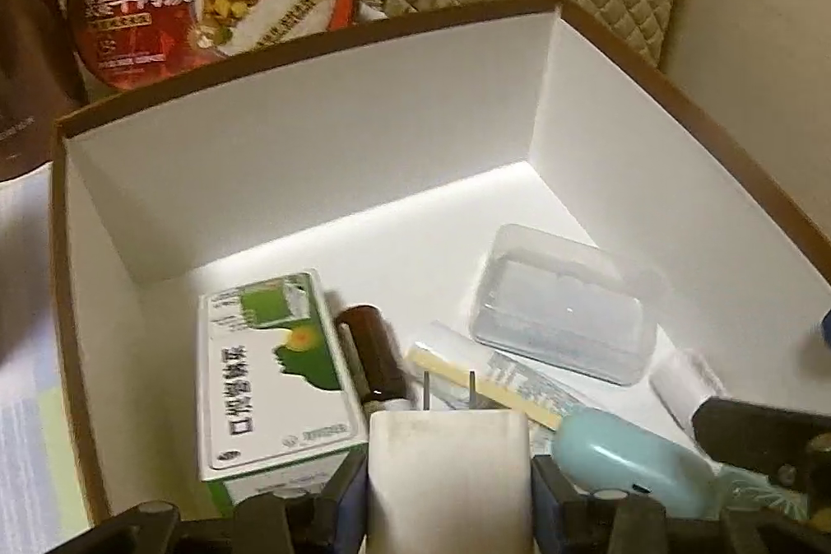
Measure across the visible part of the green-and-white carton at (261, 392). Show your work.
Actual size ≈ 5.5 cm
Endpoints: (198, 408), (348, 371)
Size in pixels = √((348 − 198)² + (408 − 371)²) = 154 px
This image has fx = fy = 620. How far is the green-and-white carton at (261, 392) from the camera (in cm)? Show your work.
Depth = focal length × actual size / size in pixels = 620 × 5.5 / 154 = 22.1 cm
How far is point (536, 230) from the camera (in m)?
0.337
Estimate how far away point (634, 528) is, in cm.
8.8
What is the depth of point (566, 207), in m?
0.346
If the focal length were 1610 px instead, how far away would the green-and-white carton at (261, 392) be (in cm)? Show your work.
Depth = focal length × actual size / size in pixels = 1610 × 5.5 / 154 = 57.5 cm
